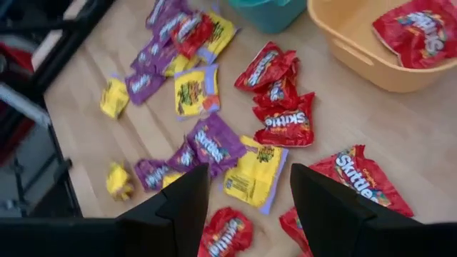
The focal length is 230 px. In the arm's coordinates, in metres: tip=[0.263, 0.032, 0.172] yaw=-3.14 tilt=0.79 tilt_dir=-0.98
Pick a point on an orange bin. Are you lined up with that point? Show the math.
Orange bin: pixel (345, 17)
Where the gripper would land if it went straight down: (316, 184)
Offset right in the image: about 0.054 m
Offset up in the image: about 0.199 m
Image right, in the arm's axes = (cos(yaw), sin(yaw)) = (cos(-3.14), sin(-3.14)) = (-1.000, -0.002)
Image up, in the arm's axes = (-sin(yaw), cos(yaw)) = (0.002, -1.000)
Move = offset right * image right + offset up * image up = 0.054 * (-1.000, -0.002) + 0.199 * (0.002, -1.000) = (-0.054, -0.199) m
Goal = tip + move = (0.263, 0.032) + (-0.054, -0.199) = (0.209, -0.167) m
Distance to move = sqrt((-0.054)^2 + (-0.199)^2) = 0.206 m
Lined up (within 0.02 m)? 0.206 >= 0.02, so no
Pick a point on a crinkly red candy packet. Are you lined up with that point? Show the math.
Crinkly red candy packet: pixel (288, 131)
Where the gripper would land if it went straight down: (316, 184)
Offset right in the image: about -0.023 m
Offset up in the image: about 0.061 m
Image right, in the arm's axes = (cos(yaw), sin(yaw)) = (cos(-3.14), sin(-3.14)) = (-1.000, -0.002)
Image up, in the arm's axes = (-sin(yaw), cos(yaw)) = (0.002, -1.000)
Move = offset right * image right + offset up * image up = -0.023 * (-1.000, -0.002) + 0.061 * (0.002, -1.000) = (0.023, -0.061) m
Goal = tip + move = (0.263, 0.032) + (0.023, -0.061) = (0.286, -0.029) m
Distance to move = sqrt(0.023^2 + (-0.061)^2) = 0.065 m
Lined up (within 0.02 m)? 0.065 >= 0.02, so no
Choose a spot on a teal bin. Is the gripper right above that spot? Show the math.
Teal bin: pixel (272, 14)
Where the gripper would land if it went straight down: (316, 184)
Offset right in the image: about -0.025 m
Offset up in the image: about 0.205 m
Image right, in the arm's axes = (cos(yaw), sin(yaw)) = (cos(-3.14), sin(-3.14)) = (-1.000, -0.002)
Image up, in the arm's axes = (-sin(yaw), cos(yaw)) = (0.002, -1.000)
Move = offset right * image right + offset up * image up = -0.025 * (-1.000, -0.002) + 0.205 * (0.002, -1.000) = (0.025, -0.205) m
Goal = tip + move = (0.263, 0.032) + (0.025, -0.205) = (0.288, -0.173) m
Distance to move = sqrt(0.025^2 + (-0.205)^2) = 0.207 m
Lined up (within 0.02 m)? 0.207 >= 0.02, so no
